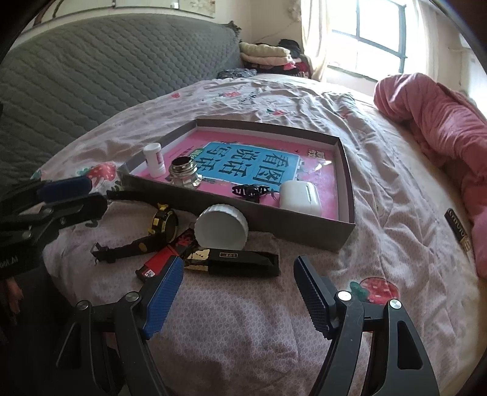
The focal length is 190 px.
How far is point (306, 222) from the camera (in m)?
0.158
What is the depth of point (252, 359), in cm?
10.1
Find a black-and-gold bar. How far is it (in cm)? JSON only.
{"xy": [240, 262], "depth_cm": 15.3}
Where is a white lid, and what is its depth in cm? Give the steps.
Location: (221, 227)
Edges: (194, 225), (248, 228)
Size in the image = √((248 - 194)² + (228 - 225)²) = 54 px
Actual size ≈ 4.9 cm
Depth = focal length · actual size / size in the image = 190 · 4.9 / 54 = 17.2 cm
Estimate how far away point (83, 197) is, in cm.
9.6
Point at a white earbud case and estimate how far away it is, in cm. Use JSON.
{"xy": [298, 196], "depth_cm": 18.3}
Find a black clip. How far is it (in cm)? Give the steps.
Location: (251, 191)
Edges: (232, 192), (264, 194)
Size in the image = √((264 - 232)² + (194 - 192)²) = 32 px
Actual size ≈ 3.6 cm
Depth = focal length · actual size / size in the image = 190 · 3.6 / 32 = 21.4 cm
